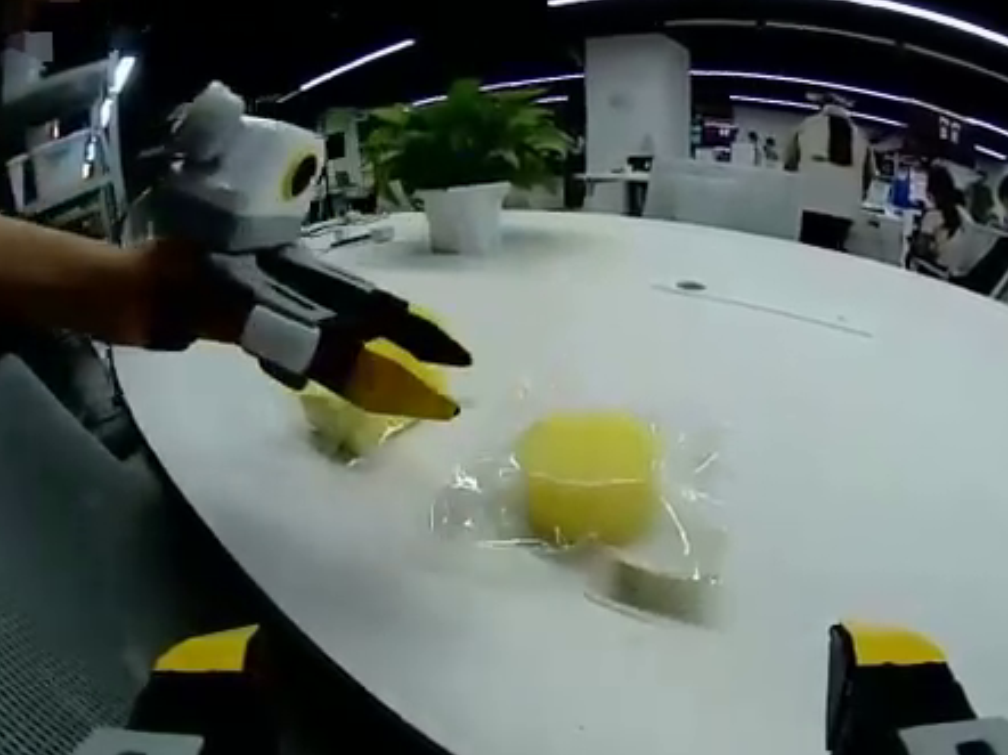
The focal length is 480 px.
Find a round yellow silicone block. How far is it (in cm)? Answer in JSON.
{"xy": [591, 473], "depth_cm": 23.1}
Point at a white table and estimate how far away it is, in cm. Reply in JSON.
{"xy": [913, 523], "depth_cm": 22.9}
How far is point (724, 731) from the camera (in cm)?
15.0
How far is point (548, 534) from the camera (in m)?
0.25
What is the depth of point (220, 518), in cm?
25.7
